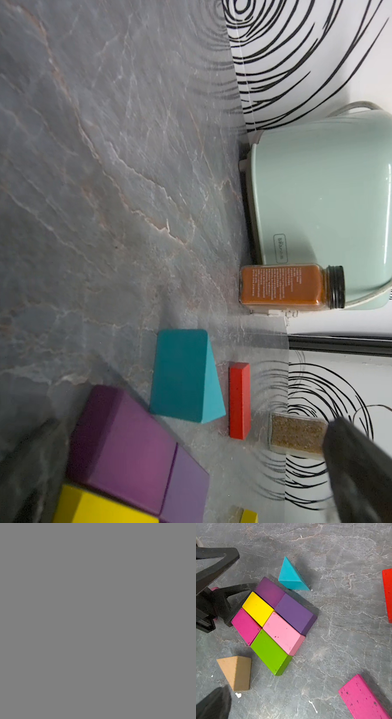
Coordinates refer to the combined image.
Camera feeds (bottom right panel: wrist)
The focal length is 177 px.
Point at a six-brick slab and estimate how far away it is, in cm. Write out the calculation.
Location: (275, 623)
Edges: (253, 649), (293, 599)
Span in the image = sqrt((293 - 253)^2 + (649 - 599)^2) = 64 px
Physical span: about 8.8 cm
Depth = focal length * physical span / span in the image = 177 * 8.8 / 64 = 24.3 cm
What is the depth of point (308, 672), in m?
0.225
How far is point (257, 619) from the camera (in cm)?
27.1
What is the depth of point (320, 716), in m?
0.201
